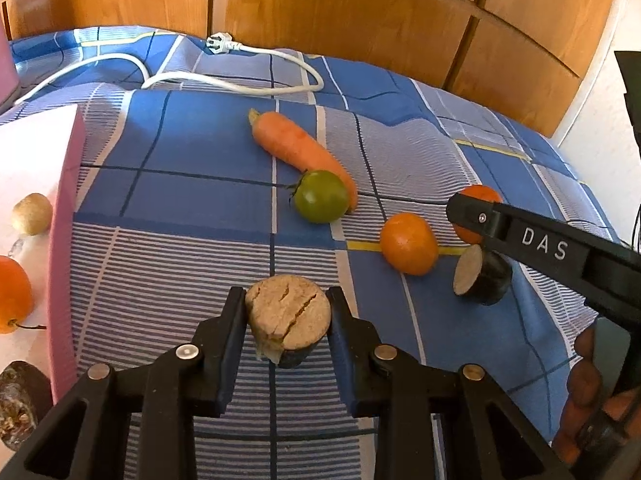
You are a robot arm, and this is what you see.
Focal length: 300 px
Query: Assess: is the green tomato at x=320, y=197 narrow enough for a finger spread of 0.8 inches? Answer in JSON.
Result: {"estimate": false}
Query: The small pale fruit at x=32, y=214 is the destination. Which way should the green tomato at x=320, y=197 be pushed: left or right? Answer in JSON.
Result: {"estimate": "left"}
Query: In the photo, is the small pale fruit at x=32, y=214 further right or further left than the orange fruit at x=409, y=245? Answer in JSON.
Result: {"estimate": "left"}
